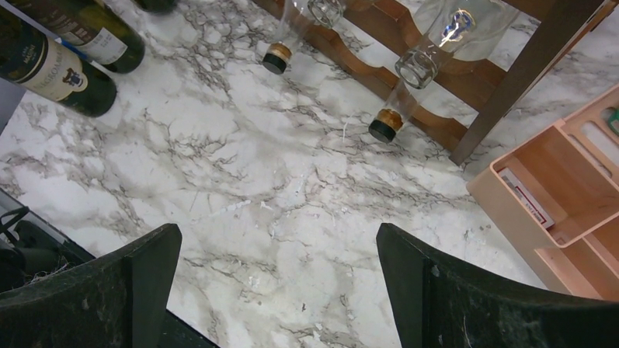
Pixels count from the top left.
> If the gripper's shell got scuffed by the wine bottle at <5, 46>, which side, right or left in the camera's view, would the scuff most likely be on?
left
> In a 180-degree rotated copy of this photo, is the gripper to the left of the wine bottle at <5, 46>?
yes
